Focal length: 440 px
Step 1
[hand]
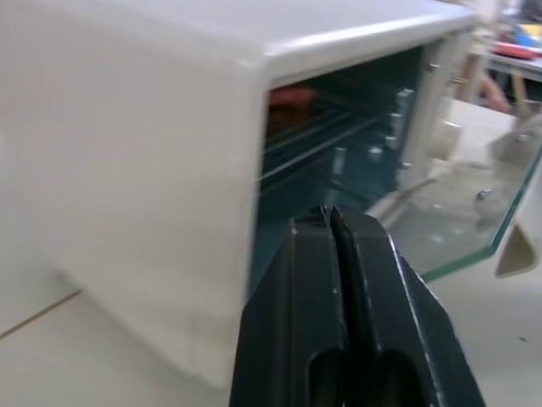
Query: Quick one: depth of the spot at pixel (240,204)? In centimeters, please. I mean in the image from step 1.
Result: ~15.2 centimeters
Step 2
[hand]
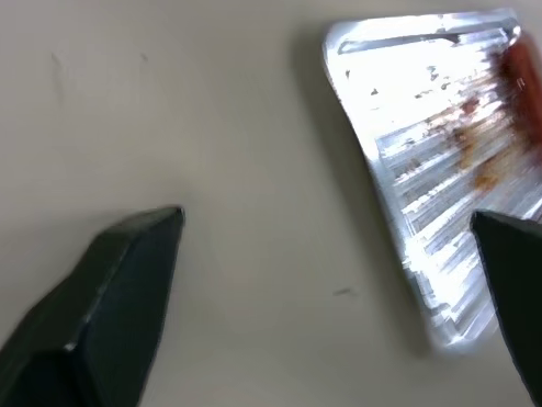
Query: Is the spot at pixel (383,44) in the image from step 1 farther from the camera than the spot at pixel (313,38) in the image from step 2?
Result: yes
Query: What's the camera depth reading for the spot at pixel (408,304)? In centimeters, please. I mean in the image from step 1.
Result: ~6.3 centimeters
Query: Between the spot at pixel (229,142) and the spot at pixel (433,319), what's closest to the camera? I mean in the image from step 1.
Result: the spot at pixel (433,319)
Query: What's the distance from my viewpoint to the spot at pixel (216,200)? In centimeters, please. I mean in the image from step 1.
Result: ~15.6 centimeters
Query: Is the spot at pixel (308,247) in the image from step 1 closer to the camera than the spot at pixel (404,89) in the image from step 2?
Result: yes
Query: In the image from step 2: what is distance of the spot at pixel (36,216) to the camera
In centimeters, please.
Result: ~9.0 centimeters
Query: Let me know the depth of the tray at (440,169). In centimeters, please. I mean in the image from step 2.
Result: ~18.0 centimeters
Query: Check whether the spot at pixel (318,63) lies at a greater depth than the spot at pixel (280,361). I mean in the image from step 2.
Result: yes
